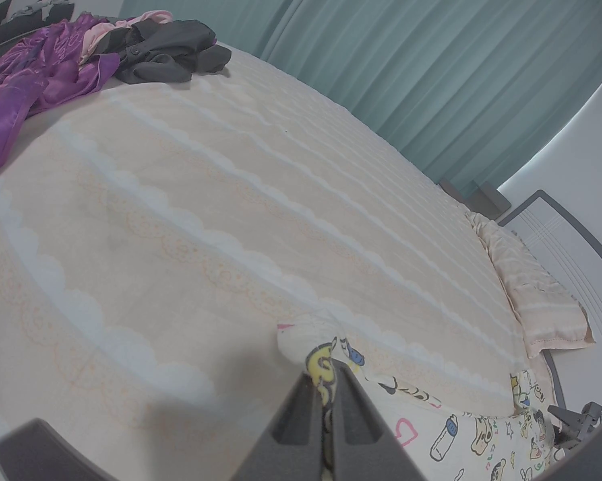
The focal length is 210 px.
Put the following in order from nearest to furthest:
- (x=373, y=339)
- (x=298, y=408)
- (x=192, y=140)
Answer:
(x=298, y=408) < (x=373, y=339) < (x=192, y=140)

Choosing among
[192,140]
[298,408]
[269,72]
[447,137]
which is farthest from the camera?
[447,137]

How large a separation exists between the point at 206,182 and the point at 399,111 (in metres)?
1.312

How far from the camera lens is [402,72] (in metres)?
0.904

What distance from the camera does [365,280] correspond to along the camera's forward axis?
169 mm

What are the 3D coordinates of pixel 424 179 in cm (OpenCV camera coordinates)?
(51.7, -27.0, 78.3)

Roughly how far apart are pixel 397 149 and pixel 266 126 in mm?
1189

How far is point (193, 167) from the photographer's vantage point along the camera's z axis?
15.9 cm

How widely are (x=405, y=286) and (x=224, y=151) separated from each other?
225mm

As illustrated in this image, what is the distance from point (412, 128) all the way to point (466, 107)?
37.5 centimetres

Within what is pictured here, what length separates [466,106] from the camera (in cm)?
88.8

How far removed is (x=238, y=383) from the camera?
0.080 metres

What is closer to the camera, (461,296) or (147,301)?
(147,301)

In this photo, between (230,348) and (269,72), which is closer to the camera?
(230,348)

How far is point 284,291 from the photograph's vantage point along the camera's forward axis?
0.125m

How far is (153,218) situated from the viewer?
0.114 m

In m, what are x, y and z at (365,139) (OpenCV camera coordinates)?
(0.195, -0.323, 0.607)

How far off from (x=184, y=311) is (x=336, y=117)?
698 millimetres

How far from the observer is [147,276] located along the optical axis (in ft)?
0.305

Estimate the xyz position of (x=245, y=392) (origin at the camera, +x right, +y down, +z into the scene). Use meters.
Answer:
(-0.026, 0.067, 0.078)

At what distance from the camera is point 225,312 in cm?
10.1

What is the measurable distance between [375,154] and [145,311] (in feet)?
1.949

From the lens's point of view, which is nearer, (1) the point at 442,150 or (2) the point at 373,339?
(2) the point at 373,339
